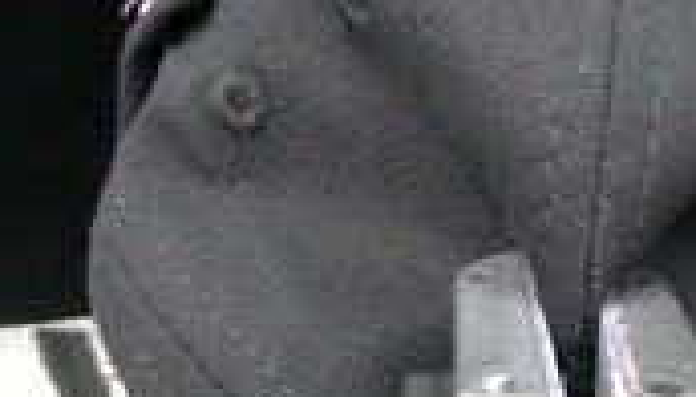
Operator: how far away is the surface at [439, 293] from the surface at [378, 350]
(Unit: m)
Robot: 0.011 meters
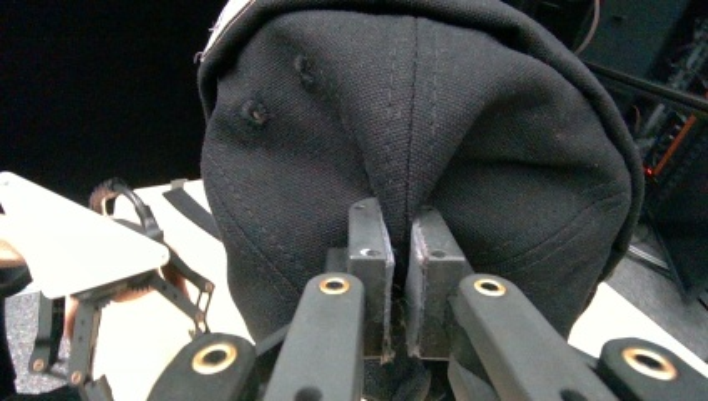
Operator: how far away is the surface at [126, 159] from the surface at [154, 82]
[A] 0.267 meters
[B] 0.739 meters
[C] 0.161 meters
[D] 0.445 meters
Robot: A
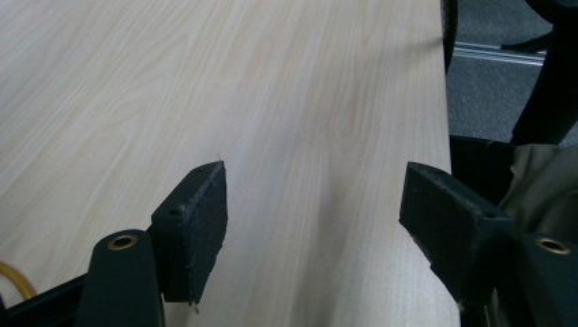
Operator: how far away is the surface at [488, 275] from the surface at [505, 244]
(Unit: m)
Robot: 0.009 meters
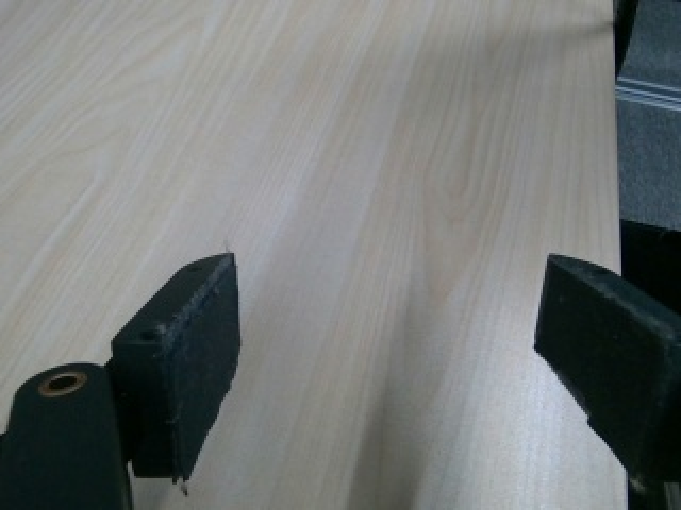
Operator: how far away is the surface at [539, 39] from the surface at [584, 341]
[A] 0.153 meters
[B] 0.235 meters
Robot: B
